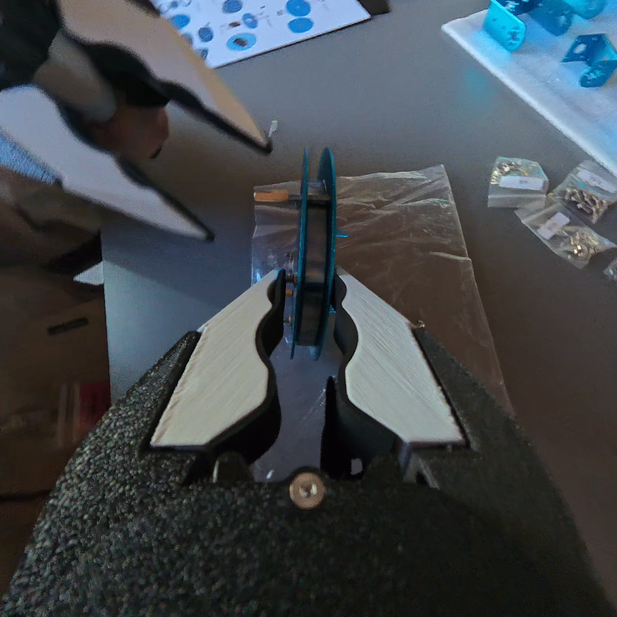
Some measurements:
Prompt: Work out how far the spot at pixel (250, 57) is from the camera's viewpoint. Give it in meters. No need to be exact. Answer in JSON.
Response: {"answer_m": 0.37}

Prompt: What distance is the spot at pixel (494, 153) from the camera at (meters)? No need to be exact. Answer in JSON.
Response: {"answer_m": 0.27}

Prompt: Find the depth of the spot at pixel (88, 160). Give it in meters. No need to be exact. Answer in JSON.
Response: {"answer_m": 0.13}

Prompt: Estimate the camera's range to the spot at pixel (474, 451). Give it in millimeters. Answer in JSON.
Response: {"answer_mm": 62}

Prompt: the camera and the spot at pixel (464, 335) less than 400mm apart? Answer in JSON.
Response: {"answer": true}

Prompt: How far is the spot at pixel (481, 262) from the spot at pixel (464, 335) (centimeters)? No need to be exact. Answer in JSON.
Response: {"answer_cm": 6}

